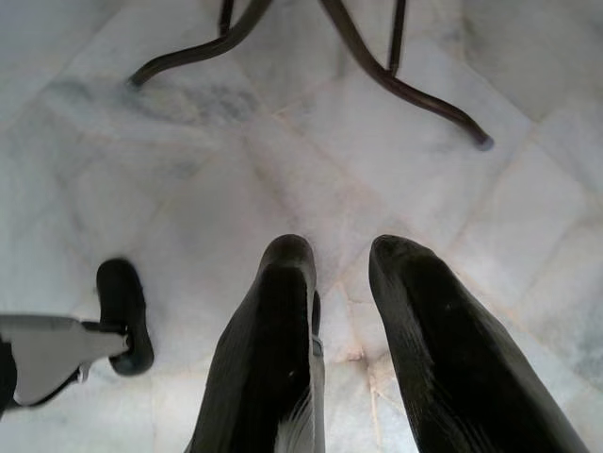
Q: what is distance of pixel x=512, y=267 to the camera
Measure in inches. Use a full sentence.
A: Pixel x=512, y=267 has a depth from the camera of 25.7 in.
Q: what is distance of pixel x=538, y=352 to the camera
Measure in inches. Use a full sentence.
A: Pixel x=538, y=352 has a depth from the camera of 25.2 in.
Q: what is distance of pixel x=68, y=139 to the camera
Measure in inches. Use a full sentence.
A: Pixel x=68, y=139 has a depth from the camera of 26.9 in.
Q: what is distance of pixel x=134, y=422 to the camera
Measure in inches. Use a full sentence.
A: Pixel x=134, y=422 has a depth from the camera of 24.8 in.
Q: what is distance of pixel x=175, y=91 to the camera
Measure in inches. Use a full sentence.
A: Pixel x=175, y=91 has a depth from the camera of 27.1 in.
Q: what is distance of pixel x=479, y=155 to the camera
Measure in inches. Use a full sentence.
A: Pixel x=479, y=155 has a depth from the camera of 26.6 in.
